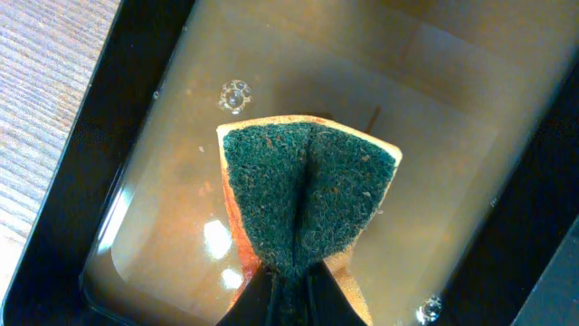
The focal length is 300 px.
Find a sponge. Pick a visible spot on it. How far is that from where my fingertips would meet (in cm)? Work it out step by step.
Where the fingertips would meet: pixel (289, 267), depth ~ 9.5 cm
Sponge: pixel (308, 170), depth ~ 8.9 cm
Forward = object depth - fingertip depth = 8.9 - 9.5 = -0.6 cm
Right of the fingertips ~ 0.6 cm
Down from the fingertips ~ -3.2 cm
Total distance = sqrt(forward**2 + right**2 + down**2) = sqrt((-0.6)**2 + 0.6**2 + (-3.2)**2) = 3.3 cm
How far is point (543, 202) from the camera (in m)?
0.12
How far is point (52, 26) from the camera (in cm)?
14.6
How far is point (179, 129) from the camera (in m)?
0.15
